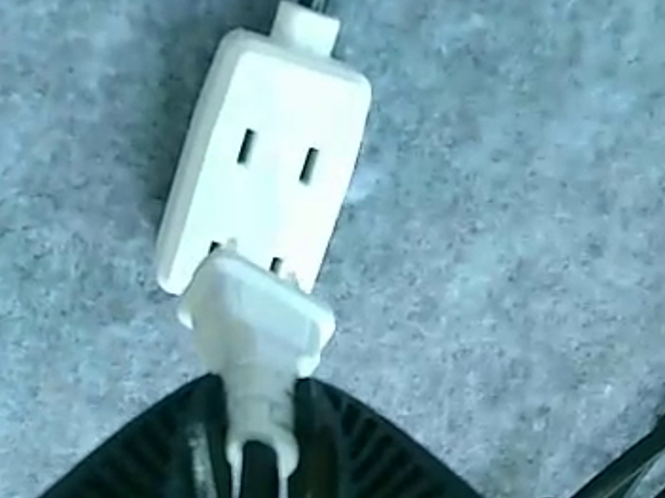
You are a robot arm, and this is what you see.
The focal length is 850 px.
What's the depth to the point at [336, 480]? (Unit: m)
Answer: 0.107 m
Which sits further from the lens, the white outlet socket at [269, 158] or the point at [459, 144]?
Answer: the point at [459, 144]
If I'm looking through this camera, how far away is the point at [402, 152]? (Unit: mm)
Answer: 176 mm
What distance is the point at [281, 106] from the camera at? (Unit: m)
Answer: 0.150 m
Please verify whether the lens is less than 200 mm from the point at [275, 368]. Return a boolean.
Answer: true
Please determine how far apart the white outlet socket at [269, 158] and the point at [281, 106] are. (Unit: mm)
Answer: 9 mm
